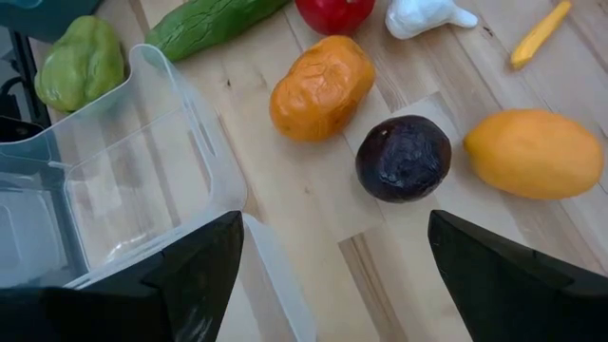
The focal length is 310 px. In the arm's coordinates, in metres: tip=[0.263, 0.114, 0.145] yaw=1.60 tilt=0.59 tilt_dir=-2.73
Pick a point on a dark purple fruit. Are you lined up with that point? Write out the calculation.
Dark purple fruit: at (404, 156)
Where the gripper would land: (365, 228)
Gap right in the image ≈ 0.030 m
Gap up in the image ≈ 0.046 m
Image right, in the arm's axes = (cos(yaw), sin(yaw)) = (cos(1.60), sin(1.60)) = (-0.029, 1.000)
Image up, in the arm's axes = (-sin(yaw), cos(yaw)) = (-1.000, -0.029)
Move = gap right · image right + gap up · image up = 0.030 · (-0.029, 1.000) + 0.046 · (-1.000, -0.029) = (-0.047, 0.029) m
Target = tip + move = (0.263, 0.114) + (-0.047, 0.029) = (0.216, 0.143) m
Length of the move = √((-0.047)² + 0.029²) = 0.055 m
Lined up (within 0.02 m)? 0.055 ≥ 0.02, so no
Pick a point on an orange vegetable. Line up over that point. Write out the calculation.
Orange vegetable: at (321, 87)
Where the gripper would land: (365, 228)
Gap right in the image ≈ -0.024 m
Gap up in the image ≈ 0.098 m
Image right, in the arm's axes = (cos(yaw), sin(yaw)) = (cos(1.60), sin(1.60)) = (-0.029, 1.000)
Image up, in the arm's axes = (-sin(yaw), cos(yaw)) = (-1.000, -0.029)
Move = gap right · image right + gap up · image up = -0.024 · (-0.029, 1.000) + 0.098 · (-1.000, -0.029) = (-0.097, -0.027) m
Target = tip + move = (0.263, 0.114) + (-0.097, -0.027) = (0.166, 0.087) m
Length of the move = √((-0.097)² + (-0.027)²) = 0.101 m
Lined up before the move (within 0.02 m)? 0.101 ≥ 0.02, so no
